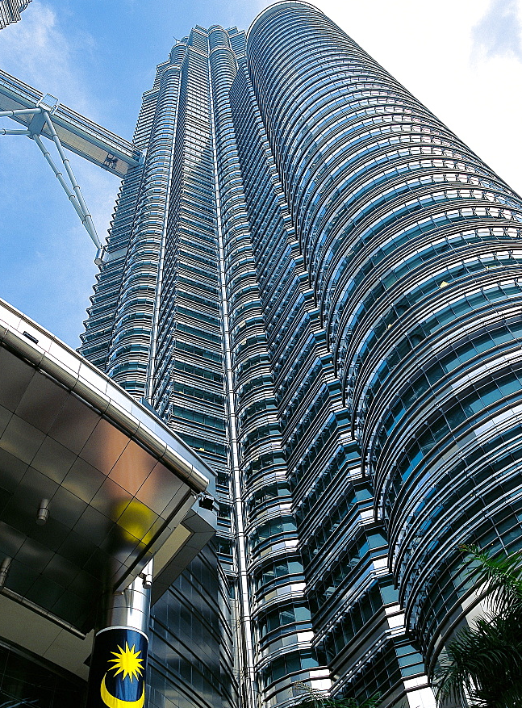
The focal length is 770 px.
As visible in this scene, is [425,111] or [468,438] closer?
[468,438]

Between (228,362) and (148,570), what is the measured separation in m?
45.0

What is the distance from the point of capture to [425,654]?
107 ft

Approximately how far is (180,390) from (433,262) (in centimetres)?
2818

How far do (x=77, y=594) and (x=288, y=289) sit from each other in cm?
4332

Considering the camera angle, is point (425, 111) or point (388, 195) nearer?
point (388, 195)

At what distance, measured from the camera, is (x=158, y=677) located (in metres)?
29.9

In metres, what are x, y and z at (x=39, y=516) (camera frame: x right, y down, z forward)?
(-6.73, 4.92, 23.33)

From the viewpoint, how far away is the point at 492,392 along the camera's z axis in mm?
34027

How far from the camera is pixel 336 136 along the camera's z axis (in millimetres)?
60866

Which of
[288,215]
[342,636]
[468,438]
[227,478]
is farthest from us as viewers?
[288,215]

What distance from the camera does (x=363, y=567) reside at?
130ft

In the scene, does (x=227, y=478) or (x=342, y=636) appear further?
(x=227, y=478)

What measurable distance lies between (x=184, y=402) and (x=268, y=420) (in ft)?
26.2

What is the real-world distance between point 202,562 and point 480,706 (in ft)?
77.6

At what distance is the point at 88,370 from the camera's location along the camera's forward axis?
2329 centimetres

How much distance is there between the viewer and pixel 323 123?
64.4 metres

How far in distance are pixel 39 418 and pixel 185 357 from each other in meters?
45.1

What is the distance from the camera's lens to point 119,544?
2513 centimetres

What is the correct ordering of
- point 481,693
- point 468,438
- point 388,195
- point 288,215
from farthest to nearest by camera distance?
point 288,215
point 388,195
point 468,438
point 481,693

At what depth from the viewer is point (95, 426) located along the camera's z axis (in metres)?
23.2

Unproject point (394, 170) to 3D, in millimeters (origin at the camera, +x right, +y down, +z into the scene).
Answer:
(8920, -12191, 51174)

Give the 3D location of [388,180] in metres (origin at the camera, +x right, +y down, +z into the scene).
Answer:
(8.44, -11.48, 50.86)
